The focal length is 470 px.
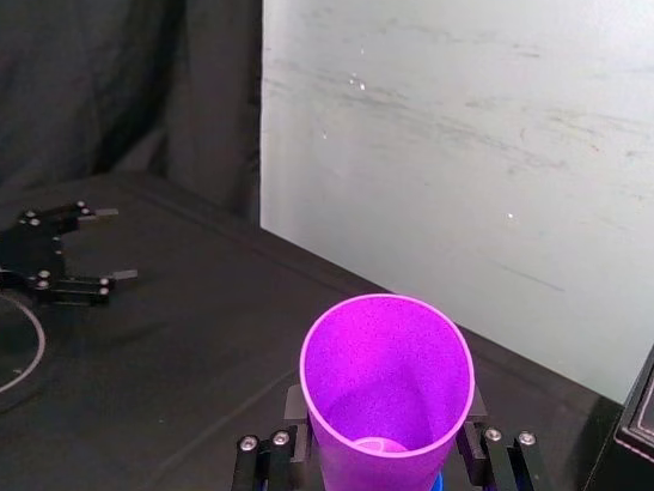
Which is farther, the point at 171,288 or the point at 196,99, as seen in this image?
the point at 196,99

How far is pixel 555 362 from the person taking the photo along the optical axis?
29.18 inches

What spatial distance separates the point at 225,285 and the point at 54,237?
0.21 m

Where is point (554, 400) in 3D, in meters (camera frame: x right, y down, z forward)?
(0.219, 0.150, 0.439)

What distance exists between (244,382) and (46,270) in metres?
0.19

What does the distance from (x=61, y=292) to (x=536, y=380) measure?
0.44 meters

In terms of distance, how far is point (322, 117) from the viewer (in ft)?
3.04

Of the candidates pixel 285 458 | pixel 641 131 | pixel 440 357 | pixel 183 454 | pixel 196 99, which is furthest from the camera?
pixel 196 99

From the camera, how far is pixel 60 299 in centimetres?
38.5

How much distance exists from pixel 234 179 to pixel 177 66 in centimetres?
22.7

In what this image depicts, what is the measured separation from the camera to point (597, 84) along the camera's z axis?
58.6cm

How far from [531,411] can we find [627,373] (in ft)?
1.15

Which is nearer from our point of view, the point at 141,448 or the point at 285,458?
the point at 285,458

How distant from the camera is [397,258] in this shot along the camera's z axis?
35.61 inches

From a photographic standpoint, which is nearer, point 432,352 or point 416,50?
point 432,352

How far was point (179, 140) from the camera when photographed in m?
0.93

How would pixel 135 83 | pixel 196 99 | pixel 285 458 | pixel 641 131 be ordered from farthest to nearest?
pixel 196 99, pixel 135 83, pixel 641 131, pixel 285 458

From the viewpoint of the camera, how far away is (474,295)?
80.9cm

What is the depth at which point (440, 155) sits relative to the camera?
77.3 cm

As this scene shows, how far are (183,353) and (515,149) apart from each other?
53.3 centimetres

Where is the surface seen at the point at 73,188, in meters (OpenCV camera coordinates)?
(-0.418, -0.094, 0.798)

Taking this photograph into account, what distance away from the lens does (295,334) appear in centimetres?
50.7

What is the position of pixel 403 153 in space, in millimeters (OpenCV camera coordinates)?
(135, -160, 823)
